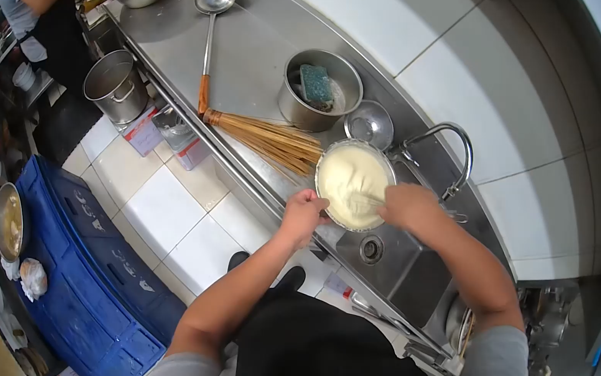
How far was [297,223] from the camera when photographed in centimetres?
41.1

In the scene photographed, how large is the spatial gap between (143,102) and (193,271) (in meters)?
0.924

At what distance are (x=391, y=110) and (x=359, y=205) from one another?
281 millimetres

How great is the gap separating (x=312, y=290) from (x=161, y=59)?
1377mm

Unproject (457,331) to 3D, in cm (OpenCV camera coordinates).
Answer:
(50.3, 46.2, 52.6)

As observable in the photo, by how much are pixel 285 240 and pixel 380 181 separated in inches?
11.85

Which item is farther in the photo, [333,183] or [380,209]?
[333,183]

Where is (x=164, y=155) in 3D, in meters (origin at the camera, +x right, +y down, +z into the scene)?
(-0.807, -0.188, 1.225)

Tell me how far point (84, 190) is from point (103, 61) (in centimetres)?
70.8

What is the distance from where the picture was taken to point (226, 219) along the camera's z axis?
1.247m

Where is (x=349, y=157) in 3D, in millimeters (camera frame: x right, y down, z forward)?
(116, -71, 548)

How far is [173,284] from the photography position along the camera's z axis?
3.671ft

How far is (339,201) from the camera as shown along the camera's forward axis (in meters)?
0.532

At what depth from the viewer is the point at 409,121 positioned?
1.906ft

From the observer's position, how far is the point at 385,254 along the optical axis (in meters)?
0.912

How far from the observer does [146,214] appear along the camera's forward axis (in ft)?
3.630

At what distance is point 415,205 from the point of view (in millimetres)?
332

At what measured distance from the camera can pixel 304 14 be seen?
576 mm

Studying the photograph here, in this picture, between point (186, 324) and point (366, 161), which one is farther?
point (366, 161)

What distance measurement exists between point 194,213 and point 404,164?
105.8 centimetres

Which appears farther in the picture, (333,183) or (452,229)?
(333,183)

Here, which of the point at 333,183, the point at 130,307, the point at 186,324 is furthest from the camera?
the point at 130,307

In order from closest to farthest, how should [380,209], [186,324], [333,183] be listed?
[186,324], [380,209], [333,183]
